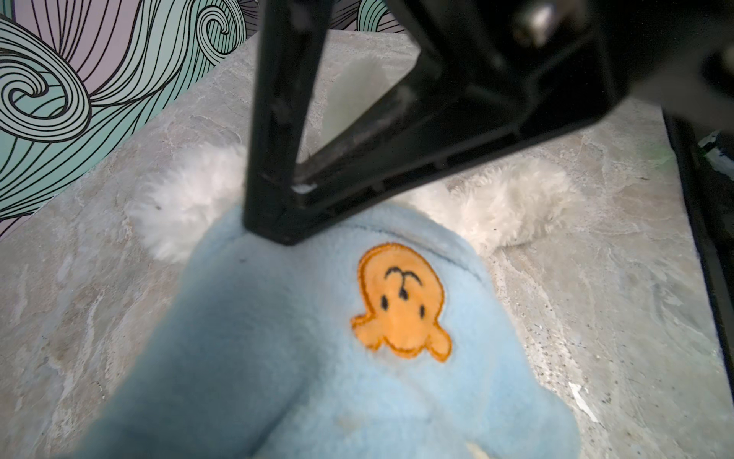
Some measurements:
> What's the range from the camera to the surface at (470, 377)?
8.0 cm
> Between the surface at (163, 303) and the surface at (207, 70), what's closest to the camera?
the surface at (163, 303)
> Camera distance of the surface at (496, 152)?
5.8 cm
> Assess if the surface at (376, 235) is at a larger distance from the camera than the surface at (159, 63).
no
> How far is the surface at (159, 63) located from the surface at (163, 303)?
45.4 cm
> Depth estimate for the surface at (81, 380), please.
22.1 cm
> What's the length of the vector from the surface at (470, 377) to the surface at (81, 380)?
31.9 cm
